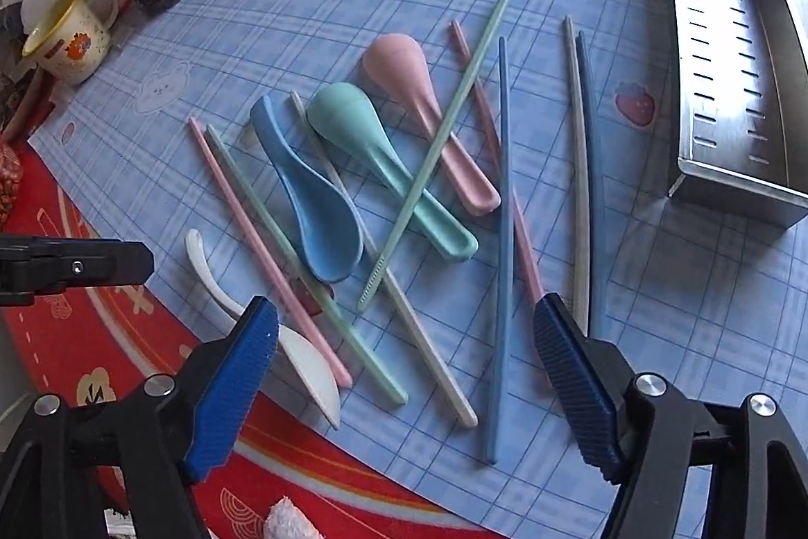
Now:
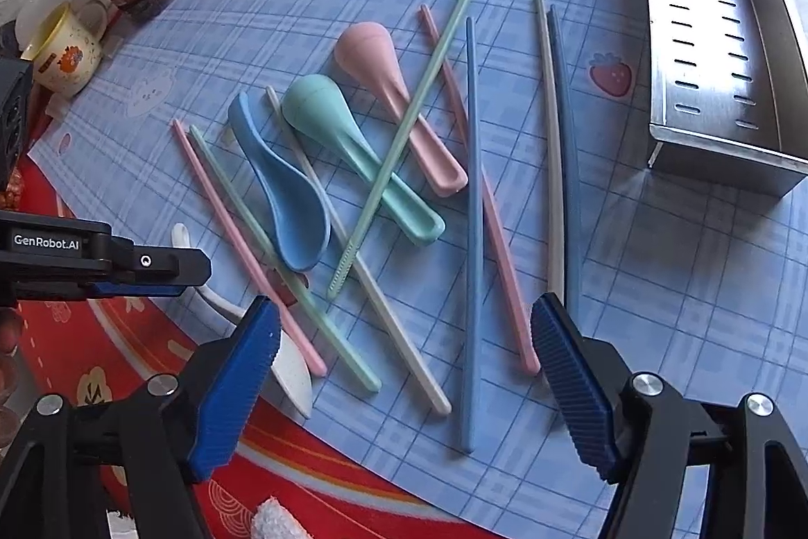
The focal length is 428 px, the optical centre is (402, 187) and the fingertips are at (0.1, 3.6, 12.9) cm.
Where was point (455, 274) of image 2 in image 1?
[484, 291]
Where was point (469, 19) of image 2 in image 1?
[501, 39]
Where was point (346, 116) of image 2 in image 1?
[377, 128]
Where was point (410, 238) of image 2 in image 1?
[443, 254]
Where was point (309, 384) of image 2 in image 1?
[337, 396]
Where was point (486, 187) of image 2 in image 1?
[516, 207]
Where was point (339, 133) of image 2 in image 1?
[370, 145]
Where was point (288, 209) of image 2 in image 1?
[315, 218]
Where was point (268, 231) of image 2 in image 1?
[292, 239]
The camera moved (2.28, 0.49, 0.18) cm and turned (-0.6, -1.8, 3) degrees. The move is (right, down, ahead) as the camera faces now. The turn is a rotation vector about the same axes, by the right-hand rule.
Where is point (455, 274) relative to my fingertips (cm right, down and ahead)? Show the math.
In image 1: (484, 291)
Lens distortion: small
Without the rotation = (484, 291) rotated by (0.6, 1.8, -3) degrees = (503, 282)
Disparity in x = 503 - 455 = 48 px
Pixels from centre = 503 - 402 = 101 px
Depth = (focal length * move right - pixels from centre * move ahead) / disparity = (428 * 2.28 - 101 * 0.18) / 48 = (975.84 - 18.18) / 48 = 957.66 / 48 = 20.0 cm
Right of the camera = (x - centre x) * depth / focal length = (455 - 402) * 20.0 / 428 = 2.5 cm
Down from the camera = (y - centre y) * depth / focal length = (274 - 187) * 20.0 / 428 = 4.1 cm
Offset = (right, down, depth) - fingertips = (2.5, 4.1, 20.0) - (0.1, 3.6, 12.9) = (2.4, 0.5, 7.1) cm
Would closing now pinch that exact spot? no
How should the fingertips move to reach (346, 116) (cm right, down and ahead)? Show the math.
In image 1: (377, 128)
Lens distortion: small
Without the rotation = (377, 128) rotated by (0.6, 1.8, -3) degrees = (387, 125)
Disparity in x = 387 - 346 = 41 px
Pixels from centre = 387 - 402 = -15 px
Depth = (focal length * move right - pixels from centre * move ahead) / disparity = (428 * 2.28 - (-15) * 0.18) / 41 = (975.84 - (-2.7)) / 41 = 978.54 / 41 = 23.9 cm
Right of the camera = (x - centre x) * depth / focal length = (346 - 402) * 23.9 / 428 = -3.1 cm
Down from the camera = (y - centre y) * depth / focal length = (116 - 187) * 23.9 / 428 = -4.0 cm
Offset = (right, down, depth) - fingertips = (-3.1, -4.0, 23.9) - (0.1, 3.6, 12.9) = (-3.2, -7.6, 11.0) cm
Would closing now pinch that exact spot? no
